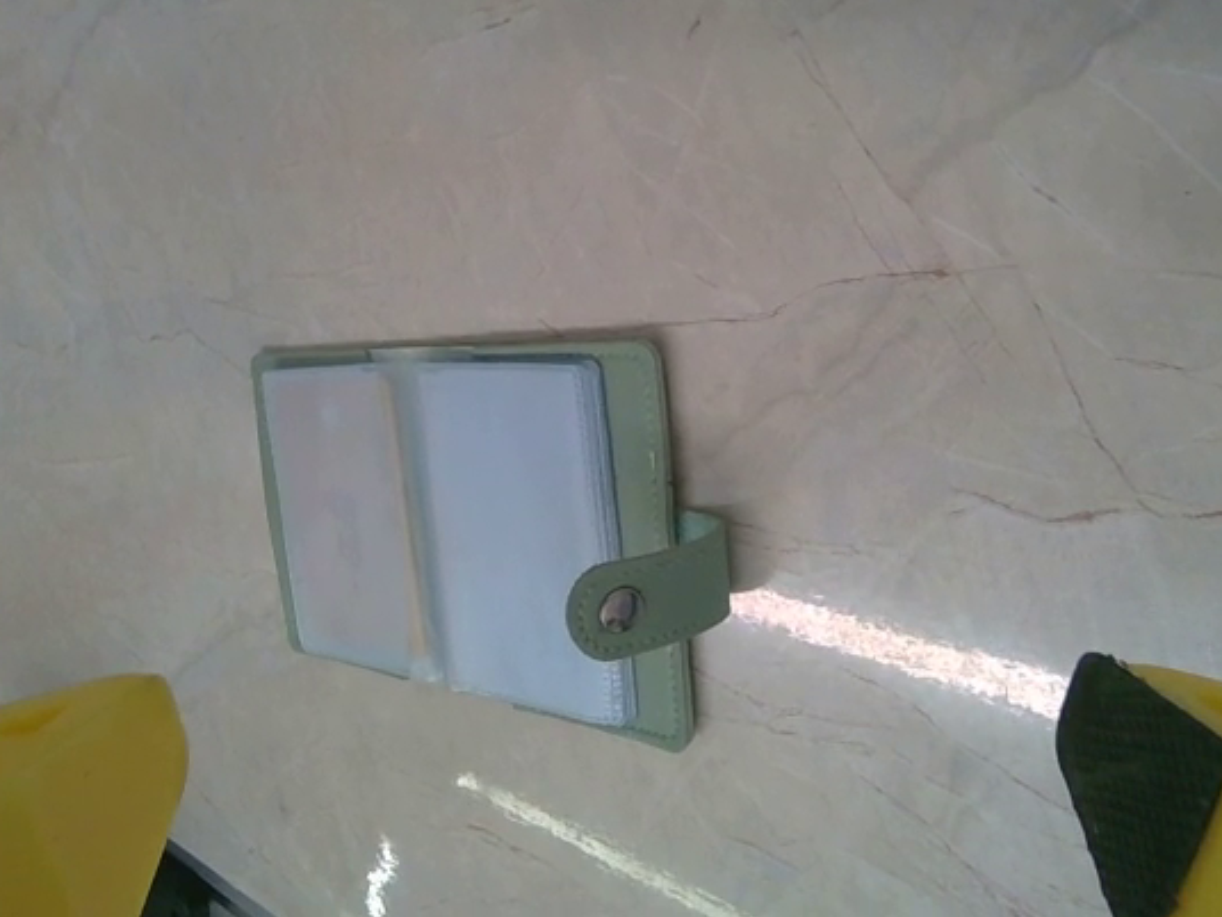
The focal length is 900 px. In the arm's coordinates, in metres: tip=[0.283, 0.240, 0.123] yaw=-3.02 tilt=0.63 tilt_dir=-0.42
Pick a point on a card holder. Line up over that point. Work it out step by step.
Card holder: pixel (475, 525)
Spot straight below the gripper: (911, 476)
Error right in the image ≈ -0.117 m
Error up in the image ≈ -0.029 m
Image right, in the arm's axes = (cos(yaw), sin(yaw)) = (cos(-3.02), sin(-3.02)) = (-0.993, -0.121)
Image up, in the arm's axes = (-sin(yaw), cos(yaw)) = (0.121, -0.993)
Move = error right × image right + error up × image up = -0.117 × (-0.993, -0.121) + (-0.029) × (0.121, -0.993) = (0.113, 0.043) m
Goal = tip + move = (0.283, 0.240) + (0.113, 0.043) = (0.396, 0.283) m
Distance to move = √(0.113² + 0.043²) = 0.121 m
Lined up before the move (within 0.02 m)? 0.121 ≥ 0.02, so no
